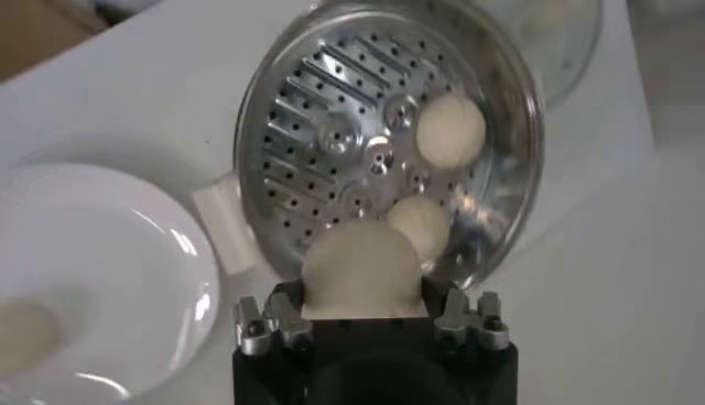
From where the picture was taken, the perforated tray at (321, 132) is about 366 mm away.
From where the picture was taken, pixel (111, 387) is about 479 mm away.
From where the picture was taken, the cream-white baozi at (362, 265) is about 230 mm away.
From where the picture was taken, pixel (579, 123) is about 635 mm away.
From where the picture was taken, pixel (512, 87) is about 361 mm away.
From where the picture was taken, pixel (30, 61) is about 1014 mm away.
